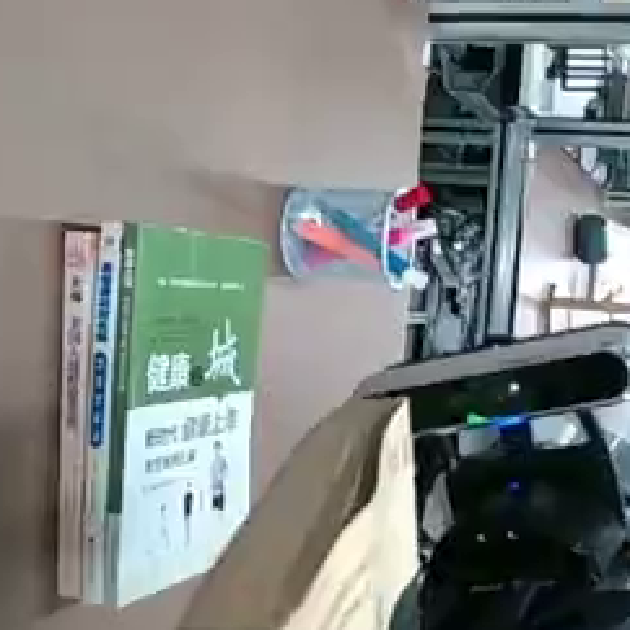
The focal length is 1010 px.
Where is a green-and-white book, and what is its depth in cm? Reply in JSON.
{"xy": [190, 286], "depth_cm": 65.4}
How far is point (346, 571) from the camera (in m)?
0.138
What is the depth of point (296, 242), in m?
0.887
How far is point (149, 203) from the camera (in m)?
0.677
